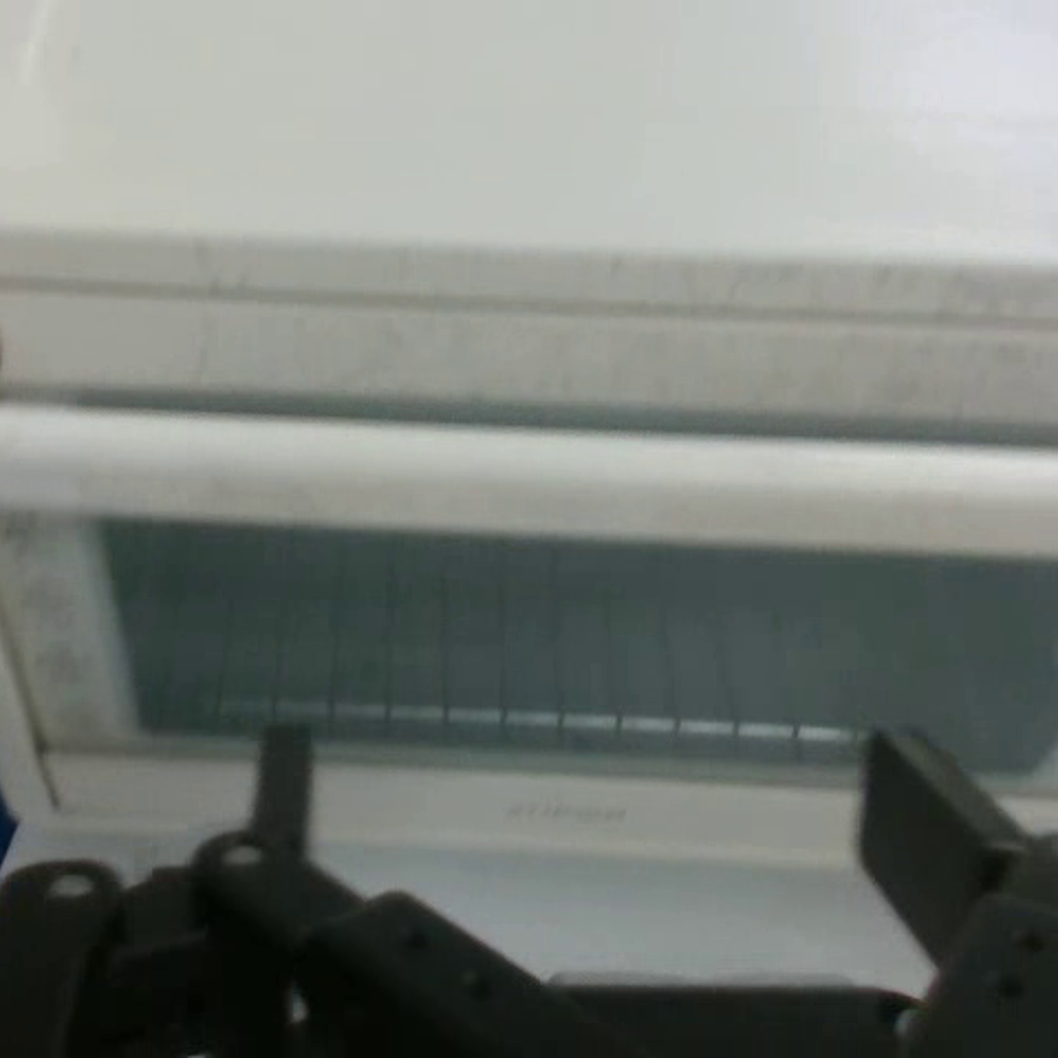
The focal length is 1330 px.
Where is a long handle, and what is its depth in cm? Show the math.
Pixel: (519, 477)
Edge pixels: (512, 534), (516, 432)
Size in pixels = √((516 − 512)² + (534 − 432)²) = 102 px
Physical size ≈ 2.4 cm
Depth = focal length × physical size ÷ size in pixels = 1330 × 2.4 ÷ 102 = 31.3 cm
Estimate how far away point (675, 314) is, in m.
0.317
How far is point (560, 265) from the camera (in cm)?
31.0
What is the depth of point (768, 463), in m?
0.310
